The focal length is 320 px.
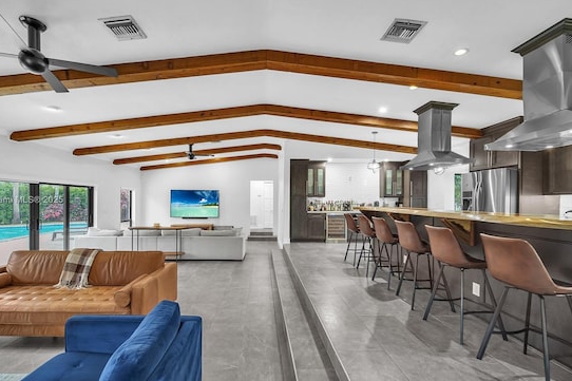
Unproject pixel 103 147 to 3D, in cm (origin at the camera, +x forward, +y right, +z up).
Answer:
(729, -424, 100)

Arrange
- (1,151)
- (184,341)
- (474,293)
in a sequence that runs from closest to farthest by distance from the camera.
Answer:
(184,341)
(474,293)
(1,151)

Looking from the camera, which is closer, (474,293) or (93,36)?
(93,36)

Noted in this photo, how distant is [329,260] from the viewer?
5935 mm

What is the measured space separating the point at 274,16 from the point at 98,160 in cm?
723

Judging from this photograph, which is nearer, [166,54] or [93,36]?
[93,36]

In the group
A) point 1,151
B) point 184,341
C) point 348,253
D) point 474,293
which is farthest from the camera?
point 348,253

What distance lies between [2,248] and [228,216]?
6.50 meters

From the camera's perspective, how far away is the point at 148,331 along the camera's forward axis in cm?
143

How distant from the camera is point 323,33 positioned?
3.08 meters

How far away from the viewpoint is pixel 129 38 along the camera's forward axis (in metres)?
2.83

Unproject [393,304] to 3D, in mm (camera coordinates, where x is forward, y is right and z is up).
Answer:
(3437, 1116, -1199)

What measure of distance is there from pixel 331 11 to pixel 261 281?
423cm

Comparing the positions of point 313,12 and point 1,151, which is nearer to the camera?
point 313,12

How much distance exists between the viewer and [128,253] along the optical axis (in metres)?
3.71

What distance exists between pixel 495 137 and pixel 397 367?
5397 millimetres

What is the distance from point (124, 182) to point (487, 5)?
9600 millimetres

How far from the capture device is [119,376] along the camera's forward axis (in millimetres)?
1187

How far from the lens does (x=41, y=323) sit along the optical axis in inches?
110

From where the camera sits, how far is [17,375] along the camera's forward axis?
2433 millimetres

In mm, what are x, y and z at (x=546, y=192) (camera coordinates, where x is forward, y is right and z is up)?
(5631, 4279, -43)

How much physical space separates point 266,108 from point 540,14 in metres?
3.72

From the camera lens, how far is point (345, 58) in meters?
3.62
